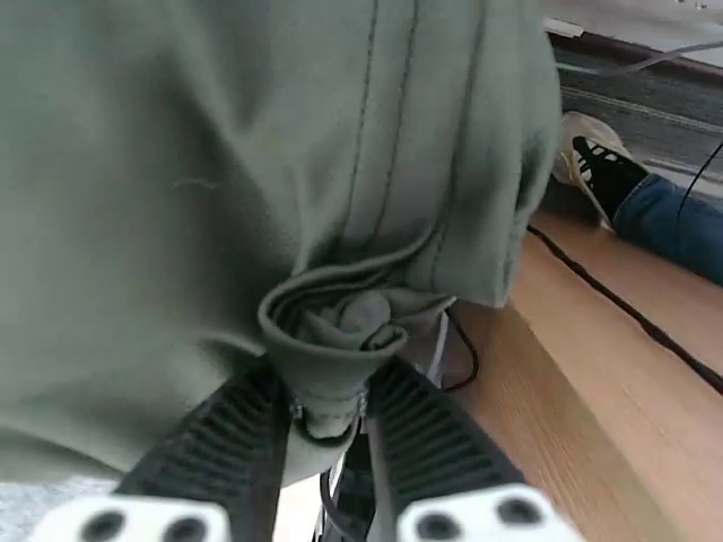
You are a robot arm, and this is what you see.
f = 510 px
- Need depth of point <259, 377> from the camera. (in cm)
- about 11.1 centimeters
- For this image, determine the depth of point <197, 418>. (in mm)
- about 96 millimeters
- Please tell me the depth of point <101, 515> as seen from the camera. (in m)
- about 0.073 meters
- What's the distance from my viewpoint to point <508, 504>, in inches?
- about 3.0 inches
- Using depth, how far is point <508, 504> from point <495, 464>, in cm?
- about 1.0 centimeters
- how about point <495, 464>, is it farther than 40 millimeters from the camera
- yes
